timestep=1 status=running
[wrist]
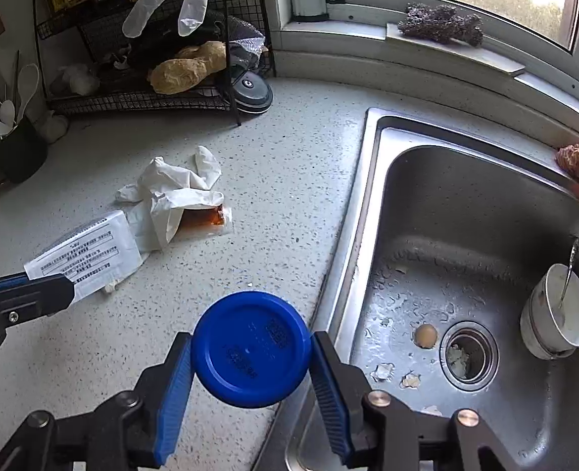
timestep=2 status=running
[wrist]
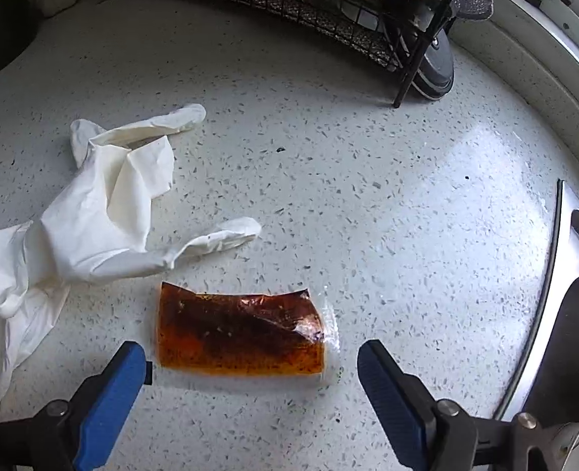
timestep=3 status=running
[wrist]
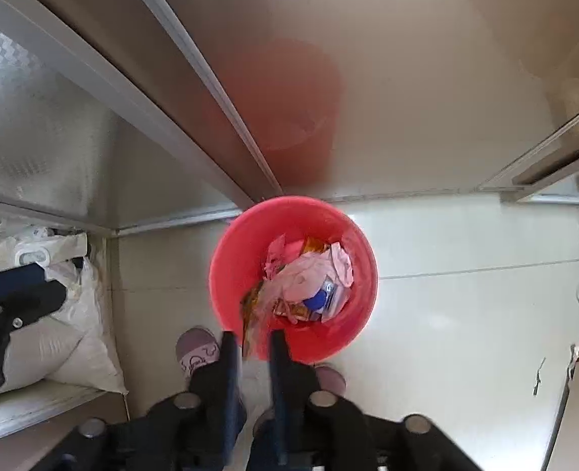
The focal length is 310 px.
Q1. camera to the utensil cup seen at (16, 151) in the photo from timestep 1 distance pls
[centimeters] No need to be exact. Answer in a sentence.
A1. The depth is 32 centimetres.

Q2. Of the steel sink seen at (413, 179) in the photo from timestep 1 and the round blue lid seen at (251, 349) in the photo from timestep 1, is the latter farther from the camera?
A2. no

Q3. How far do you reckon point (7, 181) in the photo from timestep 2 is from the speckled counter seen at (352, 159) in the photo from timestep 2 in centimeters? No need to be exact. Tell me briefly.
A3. 21 centimetres

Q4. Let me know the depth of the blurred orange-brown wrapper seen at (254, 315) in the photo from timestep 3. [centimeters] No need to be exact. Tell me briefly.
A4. Roughly 49 centimetres.

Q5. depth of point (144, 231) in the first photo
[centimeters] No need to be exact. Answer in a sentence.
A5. I'd estimate 26 centimetres.

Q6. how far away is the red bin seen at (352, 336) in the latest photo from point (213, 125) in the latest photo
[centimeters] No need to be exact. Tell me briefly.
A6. About 28 centimetres apart.

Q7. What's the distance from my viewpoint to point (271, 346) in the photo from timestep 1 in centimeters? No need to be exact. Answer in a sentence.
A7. It's 10 centimetres away.

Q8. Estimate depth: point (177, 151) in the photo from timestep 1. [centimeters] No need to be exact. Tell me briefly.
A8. Roughly 34 centimetres.

